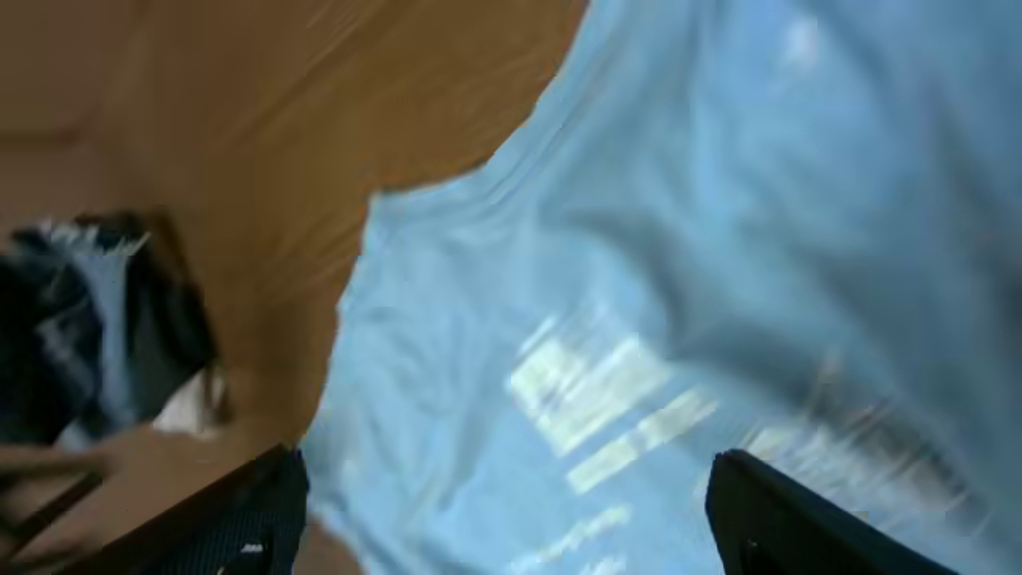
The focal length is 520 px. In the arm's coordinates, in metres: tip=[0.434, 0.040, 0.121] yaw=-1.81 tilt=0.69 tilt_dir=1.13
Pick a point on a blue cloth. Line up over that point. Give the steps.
Blue cloth: at (711, 277)
Where the gripper would land: (731, 300)
Gap right in the picture ≈ -0.009 m
Gap up in the picture ≈ 0.007 m
Picture right, in the arm's axes = (cos(yaw), sin(yaw)) = (cos(-1.81), sin(-1.81)) = (-0.237, -0.972)
Picture up, in the arm's axes = (-sin(yaw), cos(yaw)) = (0.972, -0.237)
Move = gap right · picture right + gap up · picture up = -0.009 · (-0.237, -0.972) + 0.007 · (0.972, -0.237) = (0.009, 0.007) m
Target = tip + move = (0.434, 0.040) + (0.009, 0.007) = (0.443, 0.047) m
Distance to move = √(0.009² + 0.007²) = 0.011 m
Lined up before moving (within 0.02 m)? 0.011 < 0.02, so yes
